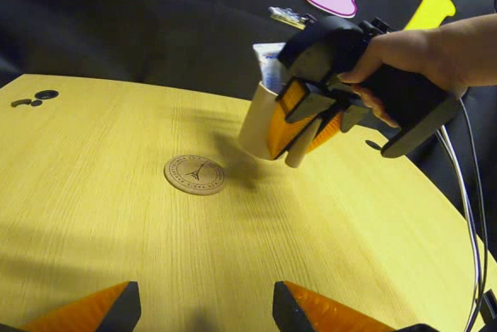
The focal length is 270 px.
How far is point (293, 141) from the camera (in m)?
0.310
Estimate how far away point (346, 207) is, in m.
0.388
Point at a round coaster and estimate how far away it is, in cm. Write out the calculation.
Location: (194, 172)
Opposite edges: (164, 172), (224, 177)
Size in the image = sqrt((224 - 164)^2 + (177 - 172)^2) = 60 px
Actual size ≈ 8.4 cm
Depth = focal length * actual size / size in the image = 270 * 8.4 / 60 = 37.8 cm
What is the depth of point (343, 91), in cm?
25.0
